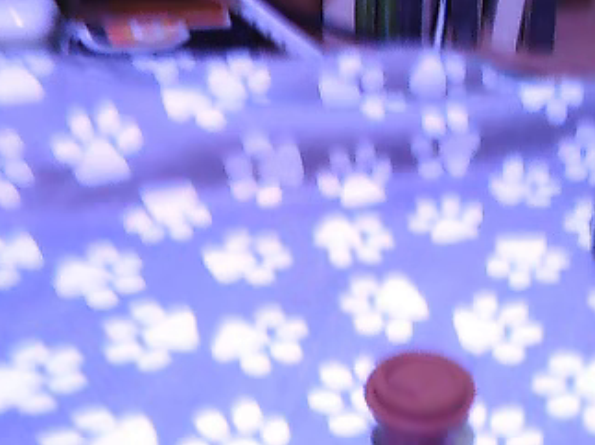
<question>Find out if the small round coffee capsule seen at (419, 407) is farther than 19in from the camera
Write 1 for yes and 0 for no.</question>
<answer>0</answer>
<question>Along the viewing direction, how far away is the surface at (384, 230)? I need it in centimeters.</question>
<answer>34.2cm</answer>
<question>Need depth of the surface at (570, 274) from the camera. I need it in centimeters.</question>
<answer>31.2cm</answer>
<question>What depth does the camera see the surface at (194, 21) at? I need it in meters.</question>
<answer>0.484m</answer>
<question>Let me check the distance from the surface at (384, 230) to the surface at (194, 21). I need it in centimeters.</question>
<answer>20.4cm</answer>
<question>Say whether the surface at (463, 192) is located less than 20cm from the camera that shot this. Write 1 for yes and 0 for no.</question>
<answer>0</answer>
